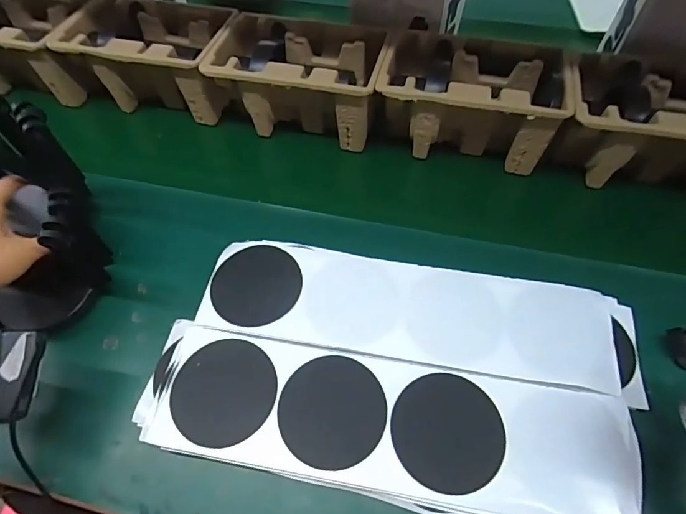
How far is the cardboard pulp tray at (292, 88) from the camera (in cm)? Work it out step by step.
Edges: (198, 67), (375, 97)
Real span: about 25.4 cm
Span in the image = sqrt((375 - 198)^2 + (97 - 67)^2) = 180 px
Focal length: about 420 px
Depth = focal length * real span / span in the image = 420 * 25.4 / 180 = 59.3 cm
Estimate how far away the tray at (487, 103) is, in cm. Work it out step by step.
Edges: (376, 81), (573, 114)
Real span: about 26.5 cm
Span in the image = sqrt((573 - 376)^2 + (114 - 81)^2) = 200 px
Depth = focal length * real span / span in the image = 420 * 26.5 / 200 = 55.6 cm
